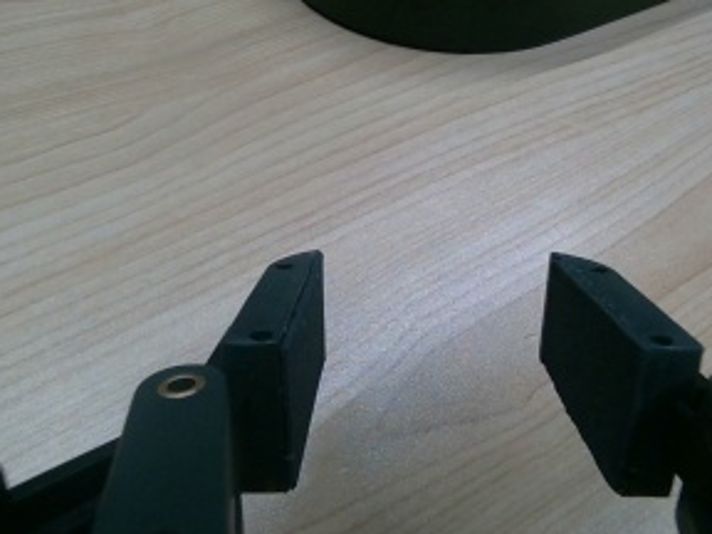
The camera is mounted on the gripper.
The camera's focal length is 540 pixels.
- point [65, 196] depth: 15.8 cm.
- lens-to-point [646, 25] distance: 21.3 cm.
- sensor-to-point [673, 166] distance: 16.6 cm.
- distance camera to point [255, 520]: 10.9 cm.
- point [218, 40] vs point [367, 250] nearer: Point [367, 250].
- point [92, 18] observed depth: 21.2 cm.
- range point [92, 18] to point [218, 40]: 5.2 cm.
